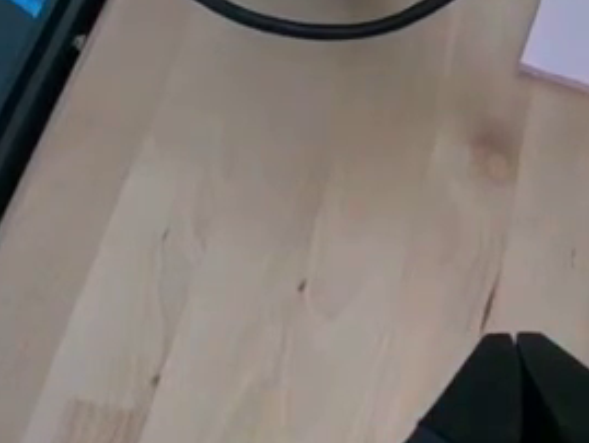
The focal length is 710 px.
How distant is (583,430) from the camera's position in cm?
6.9

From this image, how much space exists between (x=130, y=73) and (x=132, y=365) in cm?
15.6

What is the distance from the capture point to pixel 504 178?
354 mm

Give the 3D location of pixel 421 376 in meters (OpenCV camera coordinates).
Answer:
(0.058, 0.070, 0.315)

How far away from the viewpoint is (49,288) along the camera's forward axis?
348 millimetres

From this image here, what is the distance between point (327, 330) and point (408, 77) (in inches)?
5.78

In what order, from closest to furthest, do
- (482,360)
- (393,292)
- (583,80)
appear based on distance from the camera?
(482,360) → (393,292) → (583,80)

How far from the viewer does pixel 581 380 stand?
8.2 cm

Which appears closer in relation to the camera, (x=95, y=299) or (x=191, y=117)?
(x=95, y=299)

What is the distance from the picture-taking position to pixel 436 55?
1.274ft

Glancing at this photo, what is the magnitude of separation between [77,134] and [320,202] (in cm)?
12.6

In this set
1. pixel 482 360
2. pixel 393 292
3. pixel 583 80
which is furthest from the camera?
pixel 583 80

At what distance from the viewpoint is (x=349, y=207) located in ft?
1.159

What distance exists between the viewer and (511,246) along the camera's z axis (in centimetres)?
33.8

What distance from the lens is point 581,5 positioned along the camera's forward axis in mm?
394

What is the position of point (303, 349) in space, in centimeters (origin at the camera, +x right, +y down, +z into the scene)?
(0.5, 5.8, 32.5)

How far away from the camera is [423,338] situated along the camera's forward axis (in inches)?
12.69

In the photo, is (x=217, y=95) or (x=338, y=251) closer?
(x=338, y=251)

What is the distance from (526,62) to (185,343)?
0.232 m

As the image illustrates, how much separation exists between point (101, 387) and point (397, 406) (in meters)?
0.129

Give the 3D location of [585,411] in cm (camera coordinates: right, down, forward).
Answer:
(3.3, 2.1, 7.4)

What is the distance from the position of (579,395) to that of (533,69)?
1.090ft

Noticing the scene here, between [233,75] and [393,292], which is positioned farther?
[233,75]
